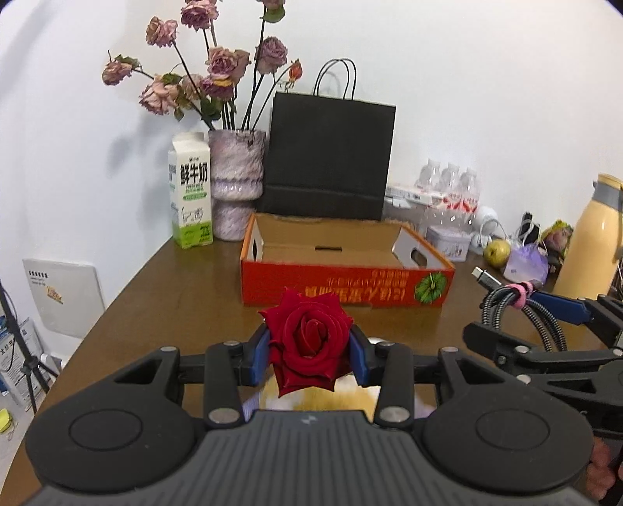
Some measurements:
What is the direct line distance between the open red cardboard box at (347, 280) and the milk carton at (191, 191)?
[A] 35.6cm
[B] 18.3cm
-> [A] 35.6cm
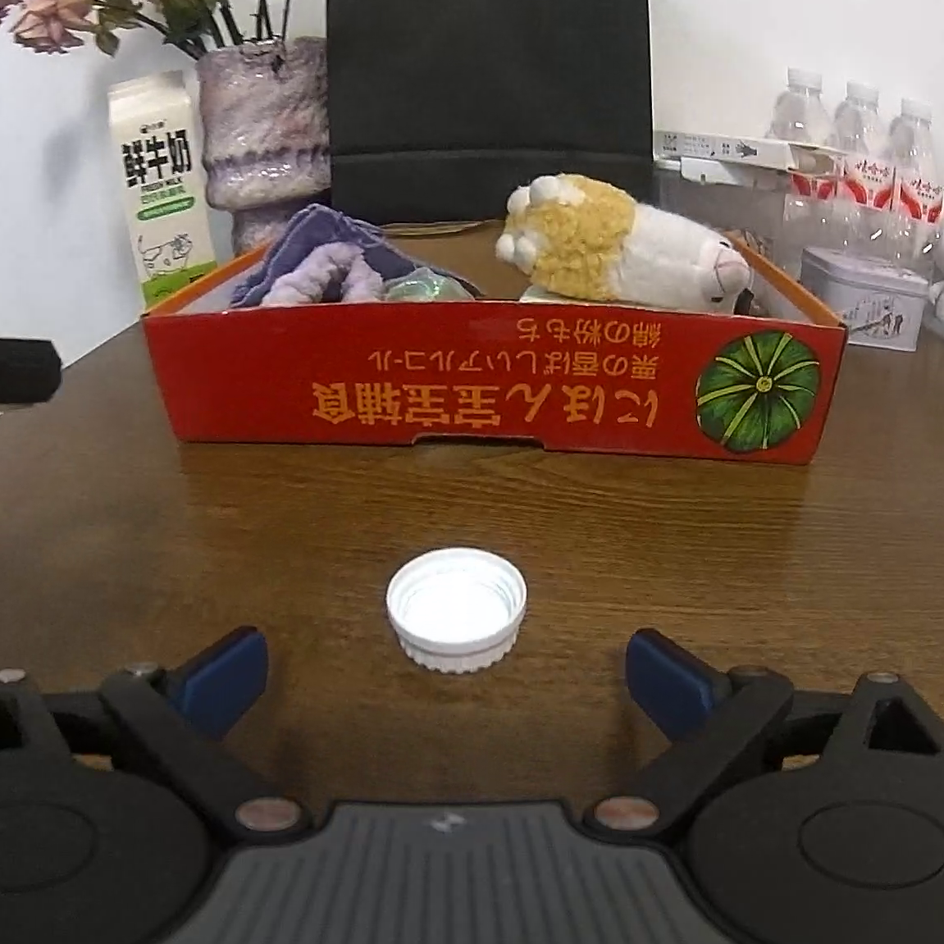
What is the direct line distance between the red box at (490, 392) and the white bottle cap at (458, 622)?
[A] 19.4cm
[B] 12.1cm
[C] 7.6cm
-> [B] 12.1cm
